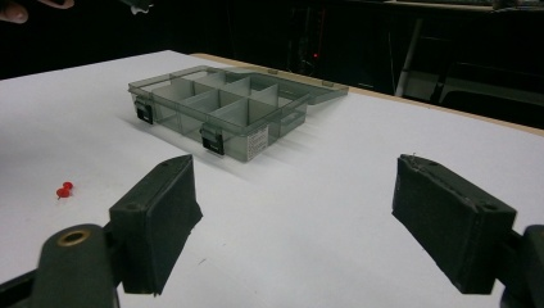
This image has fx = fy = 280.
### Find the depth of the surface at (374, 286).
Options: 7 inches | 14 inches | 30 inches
7 inches

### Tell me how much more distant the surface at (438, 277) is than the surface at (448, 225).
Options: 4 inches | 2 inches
4 inches

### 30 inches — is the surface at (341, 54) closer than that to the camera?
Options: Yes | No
No

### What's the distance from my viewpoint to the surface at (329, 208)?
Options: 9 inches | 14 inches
9 inches

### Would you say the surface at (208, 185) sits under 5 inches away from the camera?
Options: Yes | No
No

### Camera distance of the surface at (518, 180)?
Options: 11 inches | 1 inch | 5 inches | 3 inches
11 inches

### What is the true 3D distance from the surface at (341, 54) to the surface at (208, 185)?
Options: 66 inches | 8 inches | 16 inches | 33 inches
66 inches

